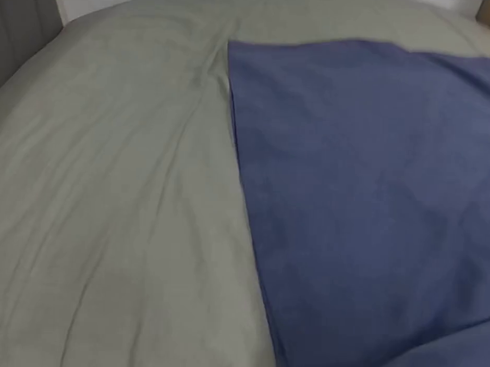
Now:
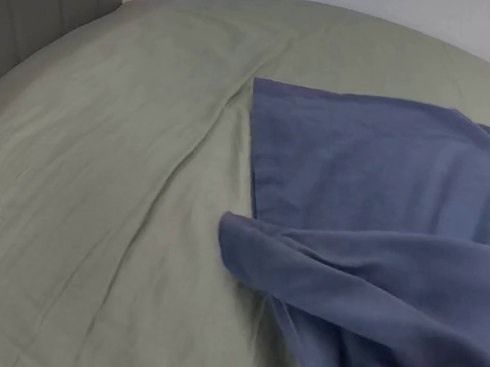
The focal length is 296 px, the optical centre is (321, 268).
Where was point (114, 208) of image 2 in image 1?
[146, 156]
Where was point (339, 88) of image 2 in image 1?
[292, 44]
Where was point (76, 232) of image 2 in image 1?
[118, 180]
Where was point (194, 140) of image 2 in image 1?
[192, 101]
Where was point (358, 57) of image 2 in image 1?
[300, 18]
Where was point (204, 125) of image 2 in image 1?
[195, 90]
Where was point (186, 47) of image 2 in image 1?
[149, 42]
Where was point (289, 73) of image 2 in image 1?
[247, 42]
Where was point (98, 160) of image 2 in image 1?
[116, 132]
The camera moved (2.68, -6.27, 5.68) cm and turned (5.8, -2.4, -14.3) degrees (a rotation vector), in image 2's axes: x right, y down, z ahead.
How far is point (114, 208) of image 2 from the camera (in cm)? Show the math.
Match in image 1: (146, 156)
Lens distortion: too large to triangulate
Depth by eye ≈ 16.4 cm
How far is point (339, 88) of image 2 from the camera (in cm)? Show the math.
Match in image 1: (292, 44)
Lens distortion: too large to triangulate
Depth by eye ≈ 30.7 cm
